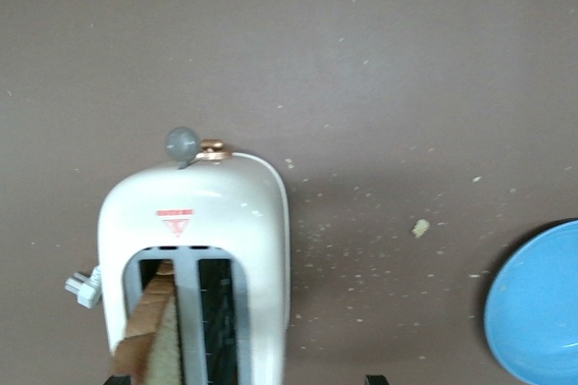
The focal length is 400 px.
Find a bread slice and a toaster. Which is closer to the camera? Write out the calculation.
Bread slice: at (147, 354), depth ≈ 22.9 cm
Toaster: at (204, 212), depth ≈ 26.1 cm
Comparison: 22.9 < 26.1
Closer: bread slice
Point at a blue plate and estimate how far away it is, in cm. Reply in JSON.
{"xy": [541, 301], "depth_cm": 43.1}
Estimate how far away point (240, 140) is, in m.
0.406
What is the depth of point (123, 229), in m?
0.265
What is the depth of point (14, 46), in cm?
39.0
